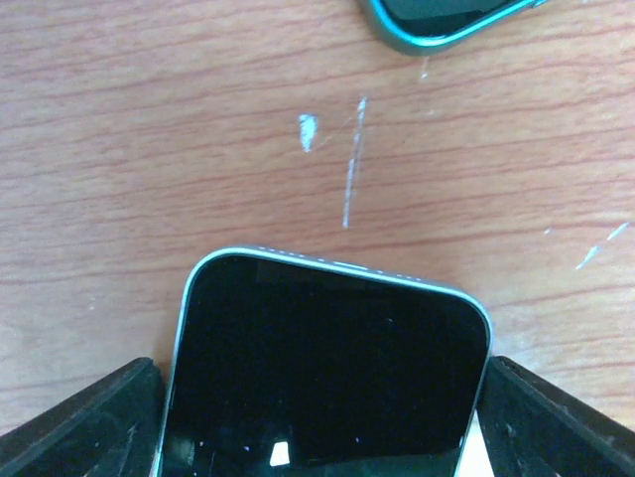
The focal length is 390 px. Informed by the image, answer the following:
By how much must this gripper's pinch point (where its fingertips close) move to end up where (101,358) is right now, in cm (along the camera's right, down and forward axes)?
(-5.6, -0.5, 0.3)

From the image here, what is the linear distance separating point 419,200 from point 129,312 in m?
0.076

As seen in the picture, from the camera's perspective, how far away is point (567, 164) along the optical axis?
3.50 inches

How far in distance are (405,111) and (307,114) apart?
0.022 m

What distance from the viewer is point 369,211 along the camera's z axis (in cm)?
9.2

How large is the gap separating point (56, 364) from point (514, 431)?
110 millimetres

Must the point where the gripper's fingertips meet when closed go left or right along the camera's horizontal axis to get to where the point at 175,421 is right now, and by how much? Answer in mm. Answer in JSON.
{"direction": "left", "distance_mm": 35}

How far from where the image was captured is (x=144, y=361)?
0.294 ft

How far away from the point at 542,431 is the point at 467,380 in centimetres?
2.4

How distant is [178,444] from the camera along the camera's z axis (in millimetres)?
93

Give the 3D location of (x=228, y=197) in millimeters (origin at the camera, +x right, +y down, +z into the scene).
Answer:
(-20, -10, 92)

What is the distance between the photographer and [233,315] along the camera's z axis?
90mm

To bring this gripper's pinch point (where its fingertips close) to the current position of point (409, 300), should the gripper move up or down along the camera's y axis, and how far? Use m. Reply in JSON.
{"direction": "up", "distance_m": 0.021}

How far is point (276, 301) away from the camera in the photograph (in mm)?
90

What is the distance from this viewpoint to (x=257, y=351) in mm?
91

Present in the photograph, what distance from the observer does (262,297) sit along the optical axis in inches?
3.54

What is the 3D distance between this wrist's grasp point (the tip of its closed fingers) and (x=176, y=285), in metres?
0.042

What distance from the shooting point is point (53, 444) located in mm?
59

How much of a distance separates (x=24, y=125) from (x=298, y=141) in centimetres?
6.5

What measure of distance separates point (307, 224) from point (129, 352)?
56mm

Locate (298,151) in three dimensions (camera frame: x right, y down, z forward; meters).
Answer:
(-0.004, -0.020, 0.090)

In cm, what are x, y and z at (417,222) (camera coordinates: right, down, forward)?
(2.4, -0.4, 9.2)
